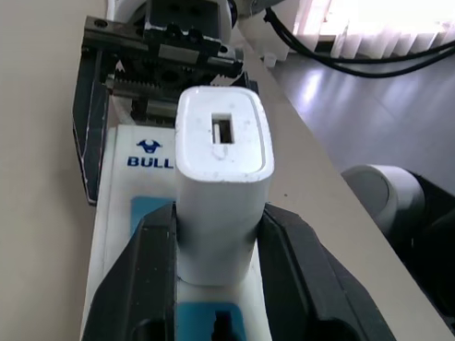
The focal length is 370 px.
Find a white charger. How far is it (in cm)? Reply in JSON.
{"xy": [223, 146], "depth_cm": 8.8}
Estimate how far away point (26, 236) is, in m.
0.146
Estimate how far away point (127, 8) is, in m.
0.183
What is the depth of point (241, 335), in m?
0.097
